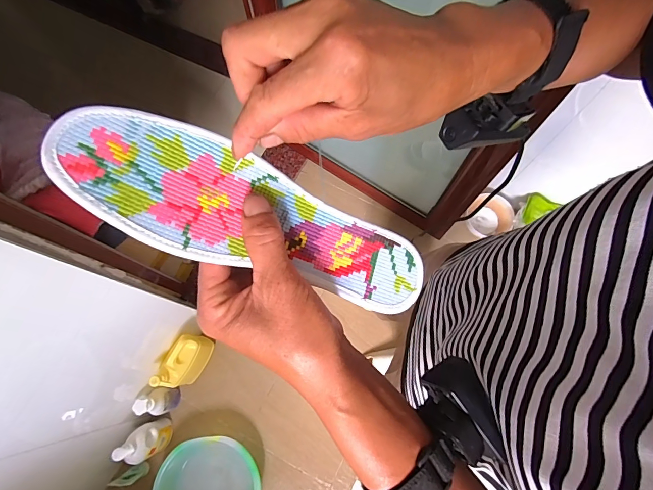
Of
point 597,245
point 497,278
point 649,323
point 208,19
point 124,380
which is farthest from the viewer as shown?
point 208,19

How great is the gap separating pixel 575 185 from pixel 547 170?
10.6 centimetres

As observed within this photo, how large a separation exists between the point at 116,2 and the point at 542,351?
2.415 meters

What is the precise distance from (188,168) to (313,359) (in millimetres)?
127

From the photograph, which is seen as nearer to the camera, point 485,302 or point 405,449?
point 405,449

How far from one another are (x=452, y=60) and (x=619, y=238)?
127 mm

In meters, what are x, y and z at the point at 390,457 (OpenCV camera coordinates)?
(0.038, 0.125, 0.209)

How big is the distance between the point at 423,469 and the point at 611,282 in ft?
0.489

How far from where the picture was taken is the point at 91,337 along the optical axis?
1007 millimetres

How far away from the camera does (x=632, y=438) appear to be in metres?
0.147

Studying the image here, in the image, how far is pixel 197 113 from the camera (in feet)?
5.618

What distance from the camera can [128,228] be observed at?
7.09 inches

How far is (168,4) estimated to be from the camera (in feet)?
5.250

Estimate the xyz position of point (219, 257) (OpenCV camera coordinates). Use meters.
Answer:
(-0.060, 0.007, 0.201)

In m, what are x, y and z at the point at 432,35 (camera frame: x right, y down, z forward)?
(0.051, -0.102, 0.174)

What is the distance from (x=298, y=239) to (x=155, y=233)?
8.2 cm

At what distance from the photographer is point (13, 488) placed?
67.3cm

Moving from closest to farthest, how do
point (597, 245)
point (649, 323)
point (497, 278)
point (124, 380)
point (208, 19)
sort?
1. point (649, 323)
2. point (597, 245)
3. point (497, 278)
4. point (124, 380)
5. point (208, 19)

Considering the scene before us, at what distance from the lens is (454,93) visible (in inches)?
7.30

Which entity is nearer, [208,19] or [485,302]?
[485,302]

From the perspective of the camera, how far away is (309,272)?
22.5 centimetres

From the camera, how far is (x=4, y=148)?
2.696ft

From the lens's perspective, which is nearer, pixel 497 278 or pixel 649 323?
pixel 649 323
